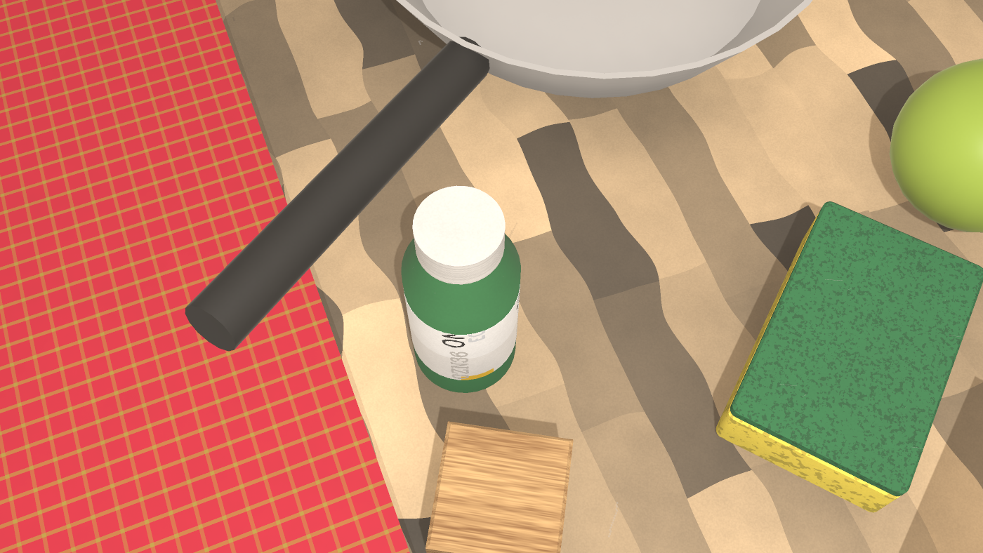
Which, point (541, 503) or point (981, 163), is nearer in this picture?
point (541, 503)

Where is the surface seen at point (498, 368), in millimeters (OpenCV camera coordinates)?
(3, 36, 384)

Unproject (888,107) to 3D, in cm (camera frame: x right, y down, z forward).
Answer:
(18.8, -8.0, 46.0)

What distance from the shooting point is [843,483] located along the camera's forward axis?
36.2cm

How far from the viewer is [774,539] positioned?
1.209ft

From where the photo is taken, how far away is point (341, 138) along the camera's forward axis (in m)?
0.450

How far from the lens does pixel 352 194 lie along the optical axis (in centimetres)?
36.8

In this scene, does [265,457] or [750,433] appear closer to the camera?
[750,433]

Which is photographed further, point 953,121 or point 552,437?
point 953,121

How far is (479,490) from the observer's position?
33.1cm

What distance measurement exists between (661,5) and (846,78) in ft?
0.315

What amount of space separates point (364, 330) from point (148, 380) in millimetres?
881

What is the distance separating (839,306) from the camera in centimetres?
37.7

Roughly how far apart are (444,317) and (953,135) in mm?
216

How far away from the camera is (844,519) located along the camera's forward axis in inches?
14.65

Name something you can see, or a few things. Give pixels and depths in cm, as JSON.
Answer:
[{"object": "bottle", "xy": [462, 290], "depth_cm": 32.2}]

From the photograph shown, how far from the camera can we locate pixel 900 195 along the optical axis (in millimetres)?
438

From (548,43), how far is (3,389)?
990mm
